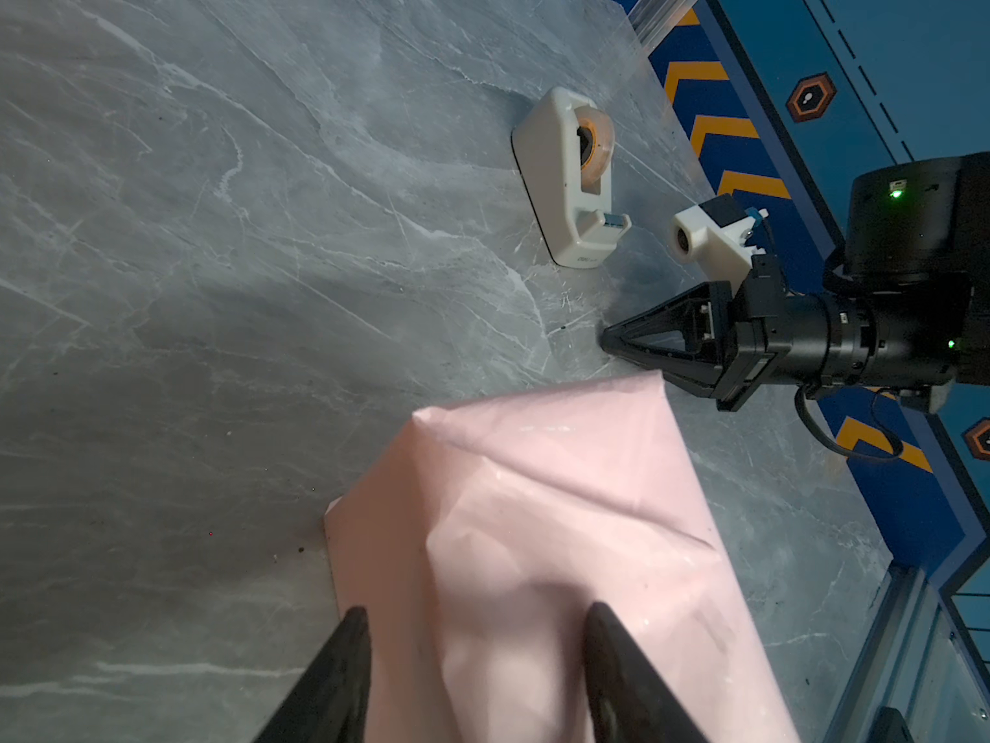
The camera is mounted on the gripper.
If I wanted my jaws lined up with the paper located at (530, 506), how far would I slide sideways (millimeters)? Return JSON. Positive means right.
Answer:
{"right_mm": 12}
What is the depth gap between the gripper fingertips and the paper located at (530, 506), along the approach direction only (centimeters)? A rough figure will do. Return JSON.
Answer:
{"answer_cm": 1}
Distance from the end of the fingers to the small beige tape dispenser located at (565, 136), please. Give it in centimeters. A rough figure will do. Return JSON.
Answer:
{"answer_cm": 31}
